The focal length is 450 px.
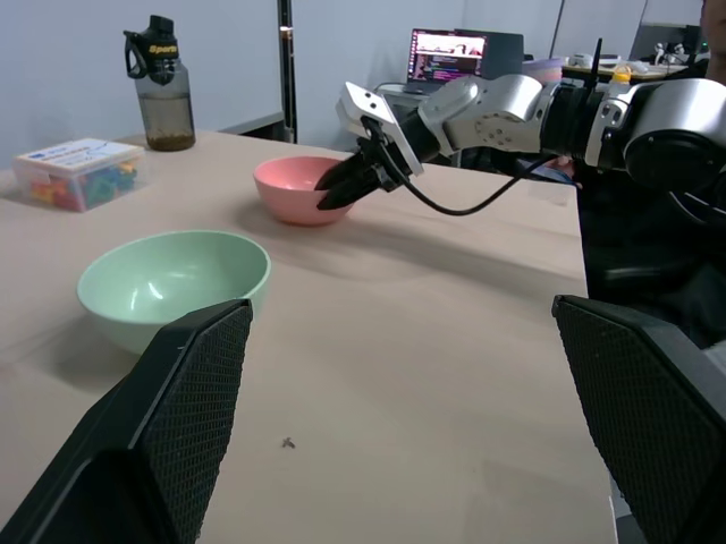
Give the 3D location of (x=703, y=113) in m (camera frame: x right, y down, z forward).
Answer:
(0.241, -0.114, 0.313)

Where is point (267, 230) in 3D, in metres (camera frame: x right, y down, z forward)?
(-0.108, -0.049, 0.505)

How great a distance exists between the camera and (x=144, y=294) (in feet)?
1.165

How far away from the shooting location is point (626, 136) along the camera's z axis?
34.4cm

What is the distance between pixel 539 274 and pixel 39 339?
43.7 cm

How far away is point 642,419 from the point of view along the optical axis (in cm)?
7.1

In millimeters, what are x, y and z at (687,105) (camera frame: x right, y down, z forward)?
(233, -121, 317)

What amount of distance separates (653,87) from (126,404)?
41.7cm

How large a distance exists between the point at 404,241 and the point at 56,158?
16.98 inches

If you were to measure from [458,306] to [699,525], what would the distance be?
0.334m

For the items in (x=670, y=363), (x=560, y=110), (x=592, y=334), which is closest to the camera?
(x=670, y=363)

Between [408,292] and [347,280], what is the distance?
59mm

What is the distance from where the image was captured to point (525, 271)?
0.454 m

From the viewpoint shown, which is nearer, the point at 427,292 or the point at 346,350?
the point at 346,350

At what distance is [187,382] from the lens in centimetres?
6.9

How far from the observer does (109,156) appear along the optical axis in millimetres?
553

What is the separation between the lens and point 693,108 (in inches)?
12.41

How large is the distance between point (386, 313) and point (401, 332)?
2.8 centimetres

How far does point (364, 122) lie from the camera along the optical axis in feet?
1.293

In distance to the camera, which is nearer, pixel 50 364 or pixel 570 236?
pixel 50 364

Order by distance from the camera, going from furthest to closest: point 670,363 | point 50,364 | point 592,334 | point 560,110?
point 560,110 → point 50,364 → point 592,334 → point 670,363

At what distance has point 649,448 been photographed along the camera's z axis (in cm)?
7.0

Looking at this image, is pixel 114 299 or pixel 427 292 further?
pixel 427 292
